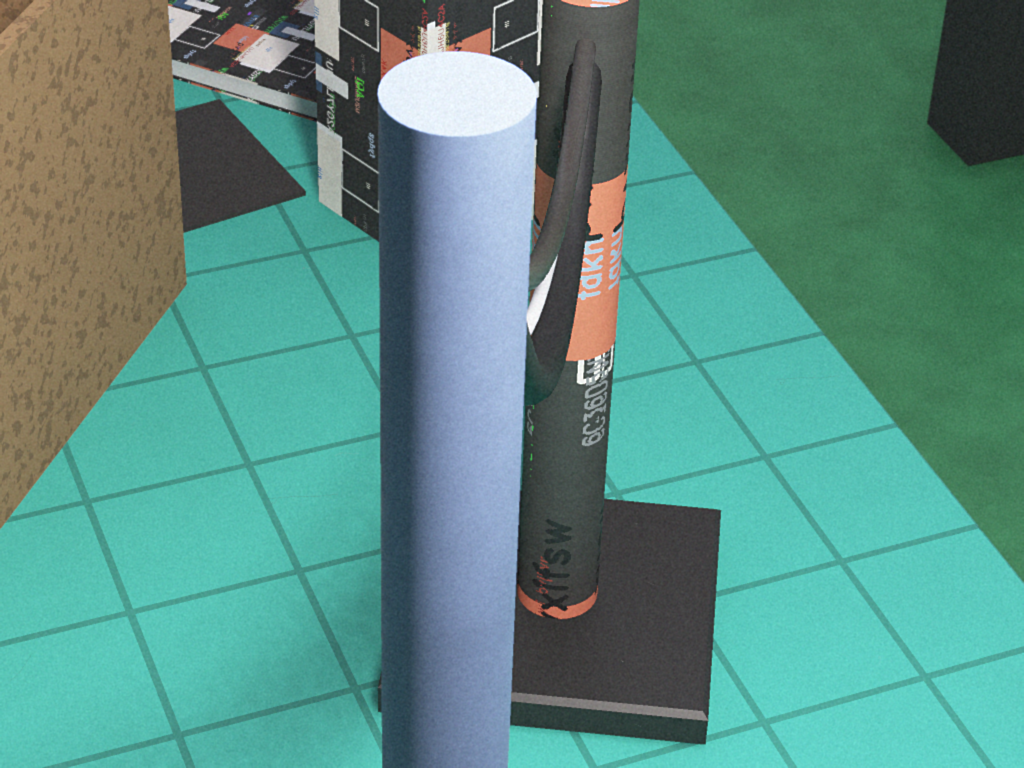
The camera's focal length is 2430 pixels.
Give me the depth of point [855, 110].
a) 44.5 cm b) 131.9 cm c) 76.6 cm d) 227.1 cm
d
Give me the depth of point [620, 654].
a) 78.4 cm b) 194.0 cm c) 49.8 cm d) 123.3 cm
a
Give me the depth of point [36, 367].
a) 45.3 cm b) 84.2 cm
b
